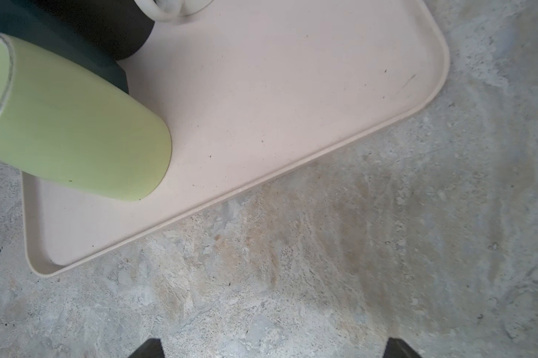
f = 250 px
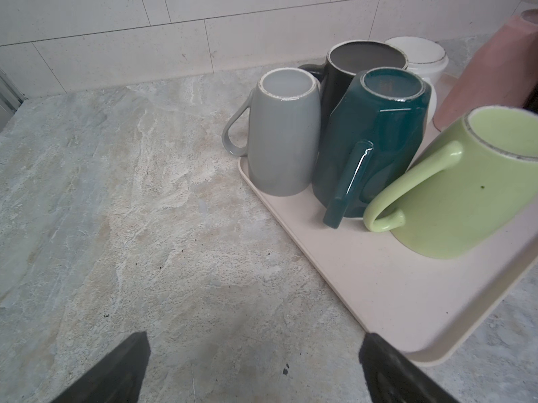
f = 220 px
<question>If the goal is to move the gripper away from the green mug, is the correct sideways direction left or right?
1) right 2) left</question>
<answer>2</answer>
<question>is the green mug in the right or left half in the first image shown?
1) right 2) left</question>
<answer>2</answer>
